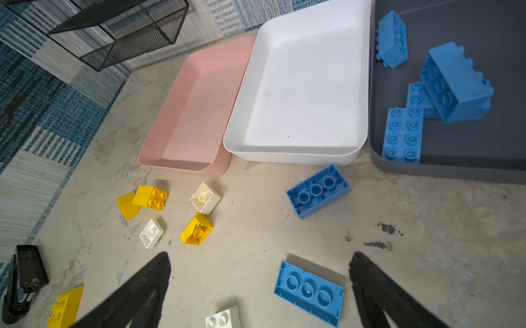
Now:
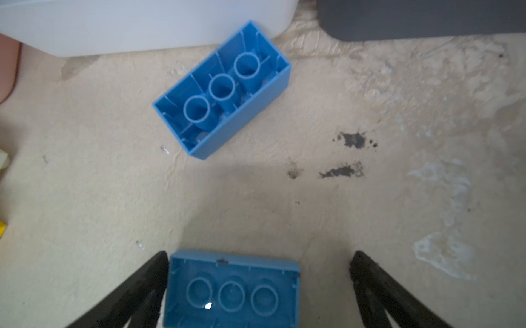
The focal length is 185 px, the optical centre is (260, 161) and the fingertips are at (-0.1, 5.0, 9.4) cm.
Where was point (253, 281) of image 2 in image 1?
[319, 286]
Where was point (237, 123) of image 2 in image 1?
[321, 206]
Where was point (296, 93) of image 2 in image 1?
[355, 194]
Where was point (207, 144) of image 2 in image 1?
[306, 213]
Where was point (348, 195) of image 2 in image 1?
[381, 259]
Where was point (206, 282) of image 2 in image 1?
[295, 279]
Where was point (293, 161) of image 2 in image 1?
[348, 232]
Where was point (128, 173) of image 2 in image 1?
[265, 217]
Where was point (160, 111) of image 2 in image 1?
[288, 195]
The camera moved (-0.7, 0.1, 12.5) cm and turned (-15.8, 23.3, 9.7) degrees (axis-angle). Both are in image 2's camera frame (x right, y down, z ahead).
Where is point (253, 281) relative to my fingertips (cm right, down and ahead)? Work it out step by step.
In image 1: (319, 286)
Lens distortion: small
Corrected for the turn = (319, 286) rotated by (15.8, -23.3, -9.7) degrees = (252, 214)
Parallax in y = 214 − 281 = -67 px
Pixels from centre = 214 − 161 = 53 px
Depth = (focal length × move down − pixels from centre × move ahead) / parallax = (185 × 0.1 − 53 × 12.5) / (-67) = (18.5 − 662.5) / (-67) = -644 / (-67) = 9.6 cm
Right of the camera ≈ -0.4 cm
Down from the camera ≈ 5.8 cm
Offset = (right, down, depth) − fingertips = (-0.4, 5.8, 9.6) − (-0.1, 5.0, 9.4) = (-0.3, 0.8, 0.2) cm
Would closing now pinch that exact spot? yes
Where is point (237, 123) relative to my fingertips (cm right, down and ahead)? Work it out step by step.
In image 1: (321, 206)
Lens distortion: small, but non-square pixels can throw off triangulation
Depth ≈ 9.7 cm
Right of the camera = (x − centre x) × depth / focal length = (237 − 260) × 9.7 / 185 = -1.2 cm
Down from the camera = (y − centre y) × depth / focal length = (123 − 161) × 9.7 / 185 = -2.0 cm
Offset = (right, down, depth) − fingertips = (-1.2, -2.0, 9.7) − (-0.1, 5.0, 9.4) = (-1.1, -7.0, 0.3) cm
Would closing now pinch that exact spot? no
